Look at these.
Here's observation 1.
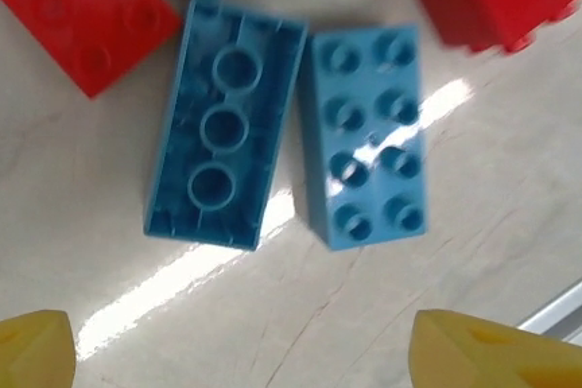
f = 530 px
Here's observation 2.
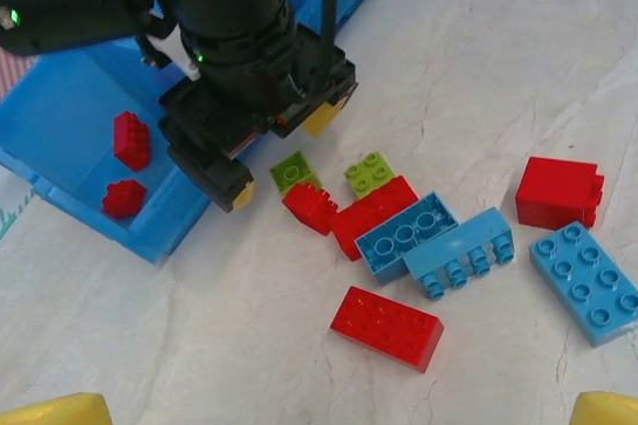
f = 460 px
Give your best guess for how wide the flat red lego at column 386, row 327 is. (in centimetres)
3.2 centimeters
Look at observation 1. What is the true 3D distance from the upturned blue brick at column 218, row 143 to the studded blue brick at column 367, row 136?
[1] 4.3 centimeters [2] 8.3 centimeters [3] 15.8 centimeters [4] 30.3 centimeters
1
